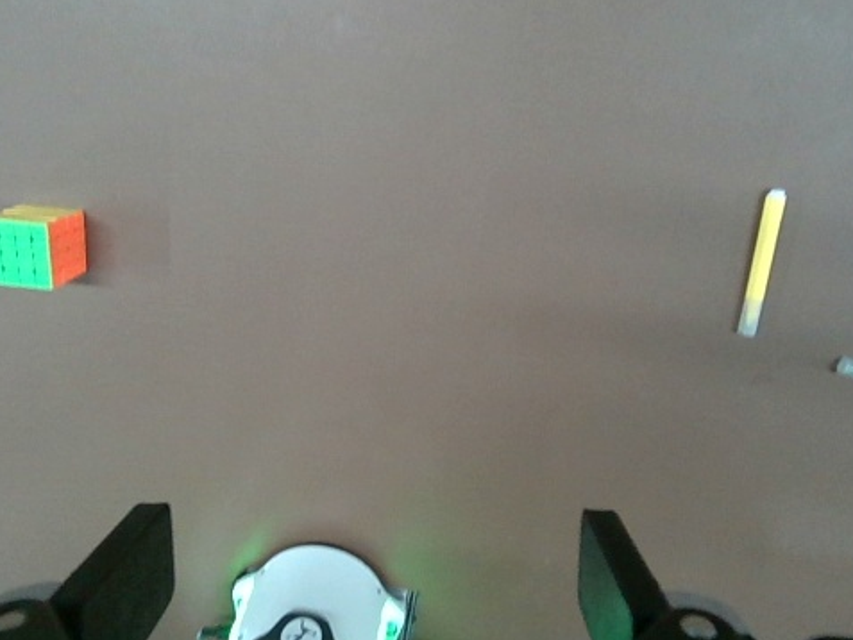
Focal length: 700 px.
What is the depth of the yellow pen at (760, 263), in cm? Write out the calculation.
True span: about 13.3 cm
Opposite edges: (745, 334), (778, 187)
Span in the image = sqrt((778 - 745)^2 + (334 - 187)^2) = 151 px
Depth = focal length * true span / span in the image = 700 * 13.3 / 151 = 61.7 cm
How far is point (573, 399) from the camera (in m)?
0.665
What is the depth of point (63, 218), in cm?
61.1
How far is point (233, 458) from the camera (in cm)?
71.1
